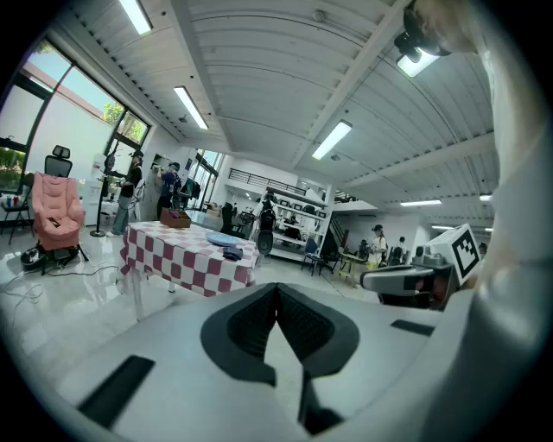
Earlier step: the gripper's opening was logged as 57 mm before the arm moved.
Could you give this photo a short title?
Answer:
Gripper's view of a busy workshop
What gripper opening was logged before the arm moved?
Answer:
57 mm
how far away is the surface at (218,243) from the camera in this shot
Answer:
2.6ft
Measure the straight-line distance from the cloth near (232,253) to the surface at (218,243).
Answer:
0.6ft
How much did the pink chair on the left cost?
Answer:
Can't tell from the photo.
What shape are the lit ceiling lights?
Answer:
Long, thin rectangles.
